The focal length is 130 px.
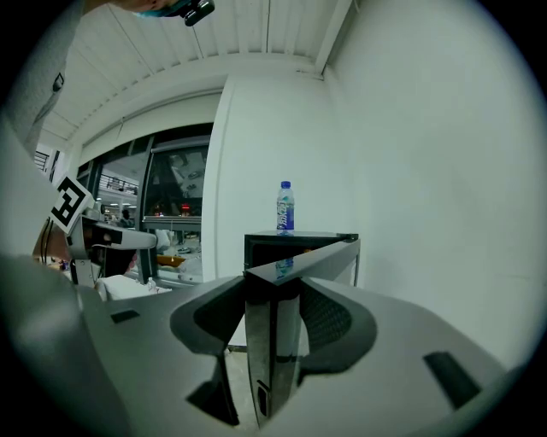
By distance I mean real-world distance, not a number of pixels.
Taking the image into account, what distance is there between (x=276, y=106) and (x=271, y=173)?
64.2 cm

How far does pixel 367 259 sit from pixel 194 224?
1.344 metres

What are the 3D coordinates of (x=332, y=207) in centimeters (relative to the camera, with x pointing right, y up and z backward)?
(40.4, 5.7, -85.0)

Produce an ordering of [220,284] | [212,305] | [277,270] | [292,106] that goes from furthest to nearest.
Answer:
[292,106] → [277,270] → [220,284] → [212,305]

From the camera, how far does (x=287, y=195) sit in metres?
0.486

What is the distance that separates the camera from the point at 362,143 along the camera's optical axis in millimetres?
711

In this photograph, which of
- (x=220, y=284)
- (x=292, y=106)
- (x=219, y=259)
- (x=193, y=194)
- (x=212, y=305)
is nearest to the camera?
(x=212, y=305)

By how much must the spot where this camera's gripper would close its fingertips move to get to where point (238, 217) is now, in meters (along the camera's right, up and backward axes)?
(-0.225, 0.045, -0.711)

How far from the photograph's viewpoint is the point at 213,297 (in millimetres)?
68

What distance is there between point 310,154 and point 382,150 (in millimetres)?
475

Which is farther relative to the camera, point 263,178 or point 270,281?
point 263,178

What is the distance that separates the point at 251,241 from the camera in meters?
0.452

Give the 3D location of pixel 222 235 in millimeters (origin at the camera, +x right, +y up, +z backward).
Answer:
(-341, -131, -806)

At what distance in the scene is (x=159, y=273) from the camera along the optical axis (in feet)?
3.763

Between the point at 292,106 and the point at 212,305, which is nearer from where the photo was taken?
the point at 212,305

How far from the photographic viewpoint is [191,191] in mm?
1115

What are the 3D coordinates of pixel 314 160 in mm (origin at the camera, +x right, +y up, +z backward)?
(291, 399, -869)

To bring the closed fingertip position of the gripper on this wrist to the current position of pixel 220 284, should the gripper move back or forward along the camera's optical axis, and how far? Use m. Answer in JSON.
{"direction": "back", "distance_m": 0.018}

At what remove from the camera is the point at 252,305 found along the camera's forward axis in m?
0.101

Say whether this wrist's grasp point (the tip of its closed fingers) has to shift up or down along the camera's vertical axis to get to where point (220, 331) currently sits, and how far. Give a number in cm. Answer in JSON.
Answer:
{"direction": "down", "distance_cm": 2.6}

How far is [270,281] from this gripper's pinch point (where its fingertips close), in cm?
1.1

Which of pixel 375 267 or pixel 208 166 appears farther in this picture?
pixel 208 166

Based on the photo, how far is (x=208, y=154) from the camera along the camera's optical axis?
0.824 meters

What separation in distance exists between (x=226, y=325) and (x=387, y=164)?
0.885 m

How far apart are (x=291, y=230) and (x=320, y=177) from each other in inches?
22.03

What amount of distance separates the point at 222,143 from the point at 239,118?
0.273 metres

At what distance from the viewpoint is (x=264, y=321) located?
99 mm
